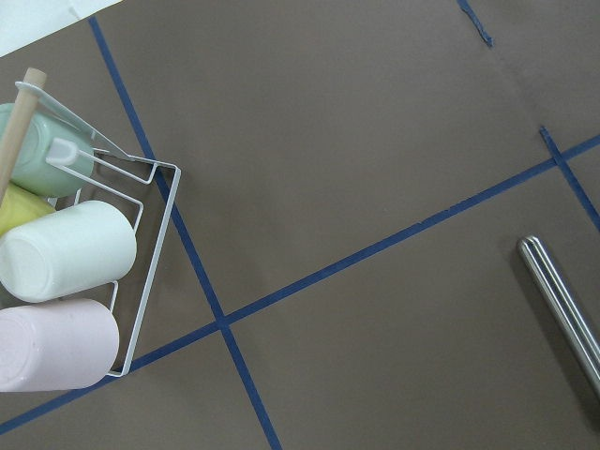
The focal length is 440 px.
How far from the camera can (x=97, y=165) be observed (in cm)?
49.2

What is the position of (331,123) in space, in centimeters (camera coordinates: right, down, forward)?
(3.5, -11.7, 48.8)

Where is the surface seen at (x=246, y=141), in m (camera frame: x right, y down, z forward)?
(-0.061, -0.097, 0.489)

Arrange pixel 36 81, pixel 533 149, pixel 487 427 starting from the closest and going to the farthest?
pixel 36 81 < pixel 487 427 < pixel 533 149

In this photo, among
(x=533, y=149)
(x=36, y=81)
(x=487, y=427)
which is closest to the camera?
(x=36, y=81)

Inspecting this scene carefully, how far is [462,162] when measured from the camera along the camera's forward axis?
1.553 feet

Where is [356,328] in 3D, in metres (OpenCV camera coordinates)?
(0.058, 0.104, 0.450)

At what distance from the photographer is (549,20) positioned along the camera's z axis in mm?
496

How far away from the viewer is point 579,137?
1.549 ft

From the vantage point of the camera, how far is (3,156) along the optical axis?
0.309 metres

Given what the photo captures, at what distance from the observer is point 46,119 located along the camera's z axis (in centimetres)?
34.3

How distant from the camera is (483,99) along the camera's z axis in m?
0.484

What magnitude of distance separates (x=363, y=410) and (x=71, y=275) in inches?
11.72

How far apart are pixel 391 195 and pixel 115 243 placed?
27.8 centimetres

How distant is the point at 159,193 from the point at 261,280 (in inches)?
5.88

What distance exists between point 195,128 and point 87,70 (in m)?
0.152

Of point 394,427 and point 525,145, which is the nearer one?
point 394,427

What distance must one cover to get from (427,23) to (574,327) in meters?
0.362

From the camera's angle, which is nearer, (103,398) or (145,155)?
(103,398)

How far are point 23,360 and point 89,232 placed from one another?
103 millimetres

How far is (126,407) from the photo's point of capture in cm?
44.7

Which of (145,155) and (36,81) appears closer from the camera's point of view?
(36,81)

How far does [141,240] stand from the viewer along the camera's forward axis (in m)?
0.476
